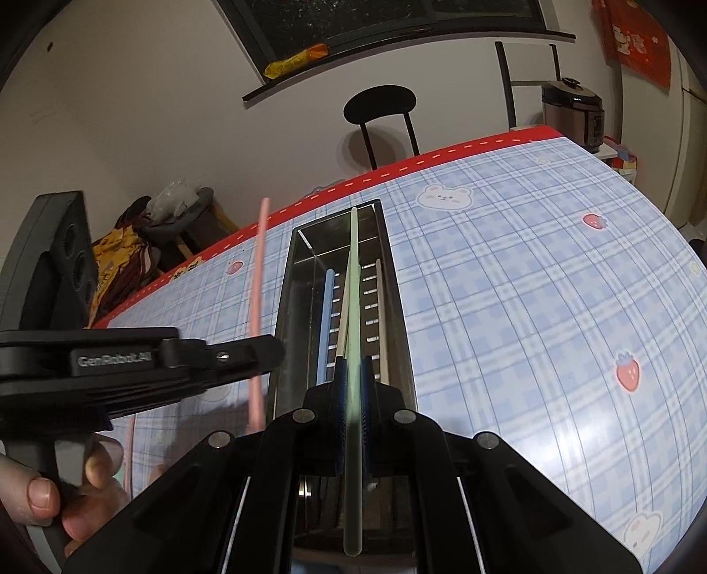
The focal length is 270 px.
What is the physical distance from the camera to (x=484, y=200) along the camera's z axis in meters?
0.26

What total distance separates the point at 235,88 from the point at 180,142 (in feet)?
1.09

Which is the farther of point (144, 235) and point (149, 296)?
point (144, 235)

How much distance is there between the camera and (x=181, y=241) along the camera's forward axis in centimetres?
93.1

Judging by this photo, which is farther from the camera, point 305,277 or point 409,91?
point 409,91

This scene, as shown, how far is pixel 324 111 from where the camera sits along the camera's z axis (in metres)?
0.87

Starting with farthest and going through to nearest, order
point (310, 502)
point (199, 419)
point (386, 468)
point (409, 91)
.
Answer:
point (409, 91)
point (199, 419)
point (310, 502)
point (386, 468)

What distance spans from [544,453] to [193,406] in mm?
315

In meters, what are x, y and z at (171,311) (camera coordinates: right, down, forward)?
(-0.293, 0.028, 0.373)

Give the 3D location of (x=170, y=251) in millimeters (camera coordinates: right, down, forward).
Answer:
(-717, -167, 896)

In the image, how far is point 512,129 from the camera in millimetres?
932

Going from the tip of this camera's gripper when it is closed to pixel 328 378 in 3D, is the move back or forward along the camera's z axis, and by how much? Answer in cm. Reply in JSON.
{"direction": "forward", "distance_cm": 7.5}

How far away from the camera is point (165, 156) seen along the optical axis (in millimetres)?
874

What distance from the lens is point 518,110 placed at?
0.87m

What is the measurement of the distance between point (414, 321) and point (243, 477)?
17.1cm

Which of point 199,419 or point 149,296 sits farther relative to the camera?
point 149,296

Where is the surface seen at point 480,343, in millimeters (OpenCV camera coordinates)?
(92, 35, 178)

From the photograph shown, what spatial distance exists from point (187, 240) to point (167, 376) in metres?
1.20

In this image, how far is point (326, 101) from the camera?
2.775 feet

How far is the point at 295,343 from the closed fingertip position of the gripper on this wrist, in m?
0.10

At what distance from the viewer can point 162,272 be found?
799 millimetres

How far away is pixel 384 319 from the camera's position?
0.713 feet

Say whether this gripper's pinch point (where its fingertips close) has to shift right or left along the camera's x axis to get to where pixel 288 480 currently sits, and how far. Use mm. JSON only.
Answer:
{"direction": "left", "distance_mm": 17}

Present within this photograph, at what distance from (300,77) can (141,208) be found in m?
0.84

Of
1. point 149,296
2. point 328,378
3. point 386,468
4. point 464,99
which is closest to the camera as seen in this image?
point 386,468

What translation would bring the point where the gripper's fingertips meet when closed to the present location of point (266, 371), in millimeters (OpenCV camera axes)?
(-46, 4, 5)

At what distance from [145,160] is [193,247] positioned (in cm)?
50.2
